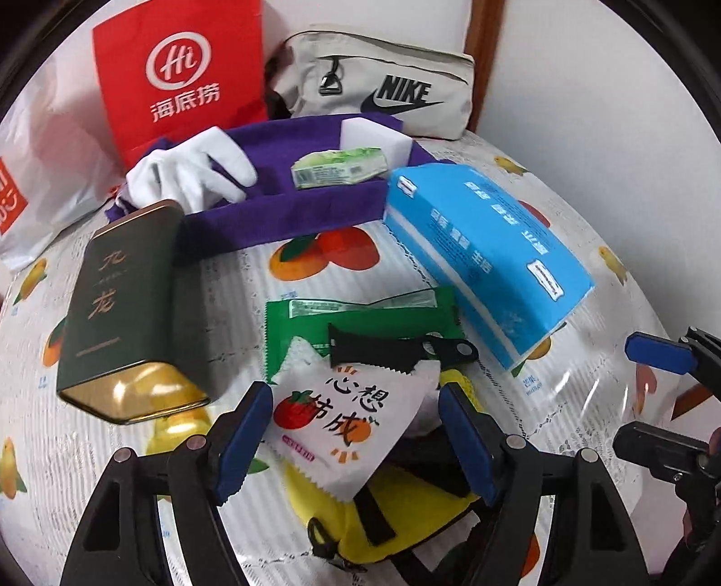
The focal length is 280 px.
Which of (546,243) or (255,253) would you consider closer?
(546,243)

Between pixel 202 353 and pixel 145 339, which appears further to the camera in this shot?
pixel 202 353

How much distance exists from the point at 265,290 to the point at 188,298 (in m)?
0.056

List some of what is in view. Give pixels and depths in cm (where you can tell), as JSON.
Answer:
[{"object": "yellow mesh bag", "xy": [405, 511]}, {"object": "dark green tin", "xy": [120, 307], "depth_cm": 9.3}, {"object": "white snack packet", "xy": [342, 420], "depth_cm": 9.9}, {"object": "purple towel", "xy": [288, 217], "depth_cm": 20.2}, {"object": "white glove", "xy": [188, 176], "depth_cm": 18.8}, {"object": "black strap", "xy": [396, 350], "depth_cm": 15.3}]

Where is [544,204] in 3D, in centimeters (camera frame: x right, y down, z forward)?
(26.7, -13.4, 32.6)

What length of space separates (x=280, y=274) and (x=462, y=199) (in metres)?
0.138

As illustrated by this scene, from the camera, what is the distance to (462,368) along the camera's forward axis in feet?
0.527

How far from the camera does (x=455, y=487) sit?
0.328 ft

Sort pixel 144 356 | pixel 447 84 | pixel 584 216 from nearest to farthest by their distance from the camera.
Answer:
1. pixel 144 356
2. pixel 447 84
3. pixel 584 216

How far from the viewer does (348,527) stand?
7.9 cm

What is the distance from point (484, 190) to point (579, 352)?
0.152m

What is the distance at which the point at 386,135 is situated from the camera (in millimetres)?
249

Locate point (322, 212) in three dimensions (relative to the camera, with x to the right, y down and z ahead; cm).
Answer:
(-3.0, -6.3, 21.1)

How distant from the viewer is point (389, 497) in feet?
0.324

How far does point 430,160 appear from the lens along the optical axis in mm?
268

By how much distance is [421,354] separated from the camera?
0.154m

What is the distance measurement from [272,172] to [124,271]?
211 millimetres

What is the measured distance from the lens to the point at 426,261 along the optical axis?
0.202 meters
